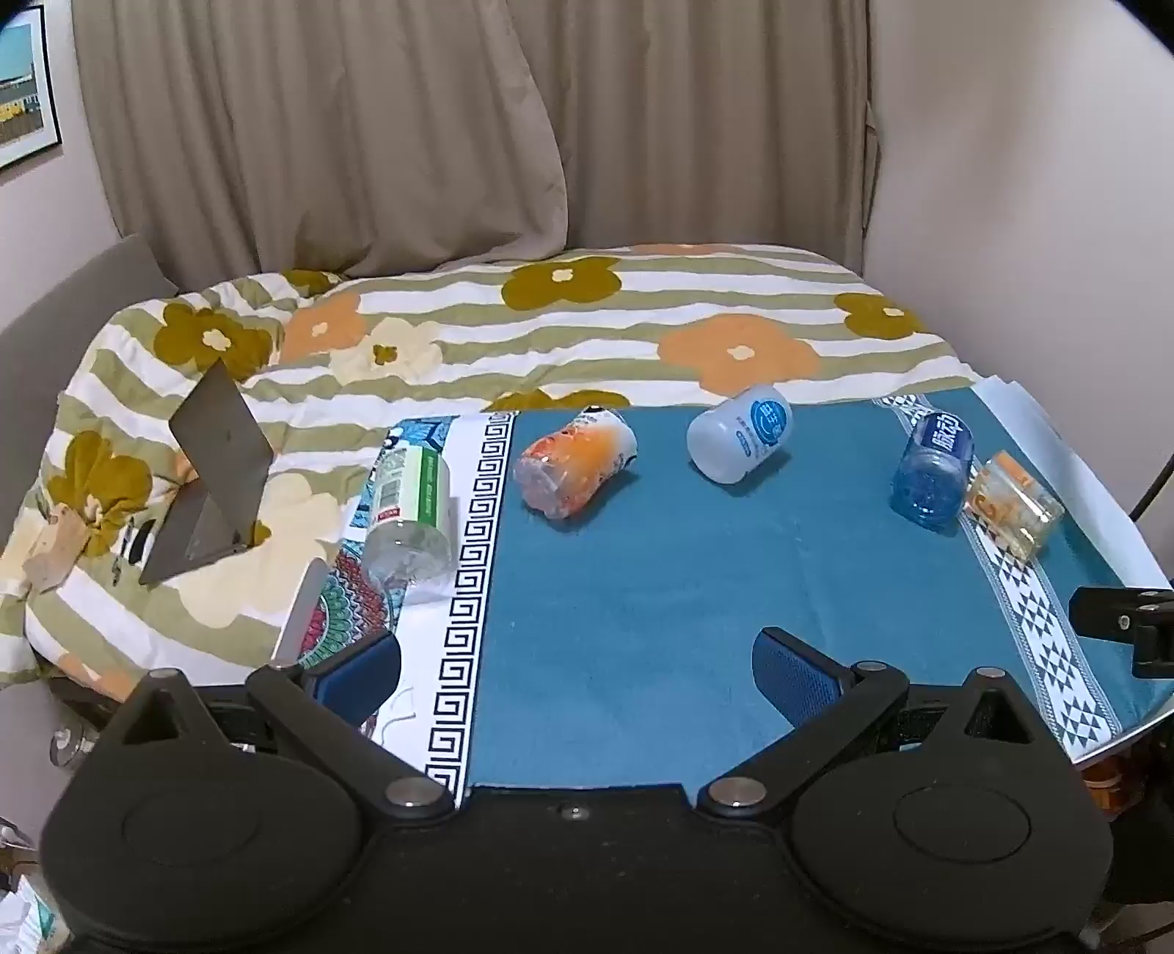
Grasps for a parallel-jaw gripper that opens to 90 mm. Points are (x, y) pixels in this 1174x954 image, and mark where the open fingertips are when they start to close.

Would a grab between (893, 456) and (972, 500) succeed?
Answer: Yes

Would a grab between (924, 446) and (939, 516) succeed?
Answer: No

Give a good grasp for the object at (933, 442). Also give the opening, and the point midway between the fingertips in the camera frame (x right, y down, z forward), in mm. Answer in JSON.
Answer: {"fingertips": [[892, 456], [972, 498]], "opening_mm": 80, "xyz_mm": [296, -27, 384]}

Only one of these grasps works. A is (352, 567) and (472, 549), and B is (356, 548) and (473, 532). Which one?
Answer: B

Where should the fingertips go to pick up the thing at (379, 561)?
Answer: [[362, 531], [467, 508]]

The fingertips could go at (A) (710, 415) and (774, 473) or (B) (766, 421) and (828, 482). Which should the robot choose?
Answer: A

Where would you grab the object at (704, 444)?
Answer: [[681, 426], [756, 479]]

